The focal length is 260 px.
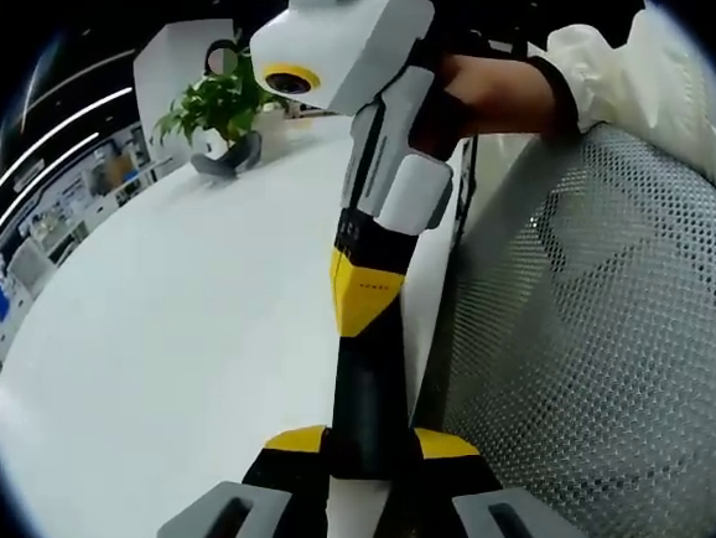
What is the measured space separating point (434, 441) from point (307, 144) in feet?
2.46

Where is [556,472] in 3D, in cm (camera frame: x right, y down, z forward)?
(8.0, 8.0, 5.7)

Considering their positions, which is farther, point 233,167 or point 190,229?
point 233,167

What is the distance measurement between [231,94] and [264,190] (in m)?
0.31

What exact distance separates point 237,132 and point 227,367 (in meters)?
0.59

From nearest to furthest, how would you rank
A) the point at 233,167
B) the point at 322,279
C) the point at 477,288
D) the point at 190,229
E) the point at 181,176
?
the point at 477,288 < the point at 322,279 < the point at 190,229 < the point at 233,167 < the point at 181,176

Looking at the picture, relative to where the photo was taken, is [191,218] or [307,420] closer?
[307,420]

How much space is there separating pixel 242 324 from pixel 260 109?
1.836 feet

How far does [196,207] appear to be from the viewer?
0.42m

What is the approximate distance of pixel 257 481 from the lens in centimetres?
5.6

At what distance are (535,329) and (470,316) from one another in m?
0.06

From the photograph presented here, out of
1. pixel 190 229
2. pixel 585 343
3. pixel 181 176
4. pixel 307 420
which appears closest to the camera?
pixel 585 343

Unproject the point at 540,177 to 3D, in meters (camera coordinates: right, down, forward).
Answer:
(0.130, -0.070, 0.148)

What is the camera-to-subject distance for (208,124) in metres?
0.49

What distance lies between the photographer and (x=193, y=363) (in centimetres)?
16.1

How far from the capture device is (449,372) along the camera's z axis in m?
0.15

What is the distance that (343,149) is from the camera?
57.5 centimetres

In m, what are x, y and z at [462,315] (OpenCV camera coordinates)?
(0.075, 0.032, 0.174)

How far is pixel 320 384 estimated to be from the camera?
14.5 cm

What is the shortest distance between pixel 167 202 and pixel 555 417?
73.1 centimetres

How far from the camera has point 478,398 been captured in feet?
0.40

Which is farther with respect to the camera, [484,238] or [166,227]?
[166,227]

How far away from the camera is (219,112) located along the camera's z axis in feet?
1.59
